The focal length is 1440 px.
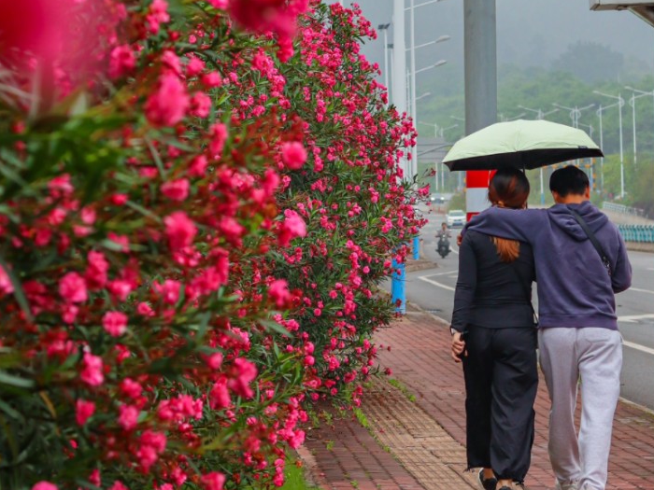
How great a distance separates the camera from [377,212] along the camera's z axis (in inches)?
446

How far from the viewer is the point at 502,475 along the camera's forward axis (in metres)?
7.35

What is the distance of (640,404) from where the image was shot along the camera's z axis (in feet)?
43.0

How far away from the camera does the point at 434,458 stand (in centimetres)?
922

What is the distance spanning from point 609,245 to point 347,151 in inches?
155

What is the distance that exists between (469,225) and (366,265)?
3.40m

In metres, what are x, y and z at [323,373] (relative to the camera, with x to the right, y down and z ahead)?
(-0.02, 0.98, 10.93)

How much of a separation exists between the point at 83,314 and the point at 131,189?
32 centimetres

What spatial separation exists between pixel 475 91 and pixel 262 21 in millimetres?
12703

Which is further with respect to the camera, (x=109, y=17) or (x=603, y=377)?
(x=603, y=377)

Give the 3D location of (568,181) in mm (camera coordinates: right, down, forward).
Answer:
(1278, -336, 7599)

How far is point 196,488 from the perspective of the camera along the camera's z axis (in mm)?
4658

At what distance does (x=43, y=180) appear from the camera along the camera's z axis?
223 cm

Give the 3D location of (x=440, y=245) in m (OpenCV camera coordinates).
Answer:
(4.75, 0.04, 60.25)

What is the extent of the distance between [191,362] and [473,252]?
488 centimetres

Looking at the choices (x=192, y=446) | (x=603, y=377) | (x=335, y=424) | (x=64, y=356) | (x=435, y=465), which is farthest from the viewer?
(x=335, y=424)

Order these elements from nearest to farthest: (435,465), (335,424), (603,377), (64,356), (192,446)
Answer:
1. (64,356)
2. (192,446)
3. (603,377)
4. (435,465)
5. (335,424)

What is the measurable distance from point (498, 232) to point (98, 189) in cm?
536

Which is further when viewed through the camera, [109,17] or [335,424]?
[335,424]

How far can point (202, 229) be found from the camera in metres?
3.04

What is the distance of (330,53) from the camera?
1119cm

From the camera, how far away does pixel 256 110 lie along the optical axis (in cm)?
693

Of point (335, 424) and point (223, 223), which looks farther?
point (335, 424)
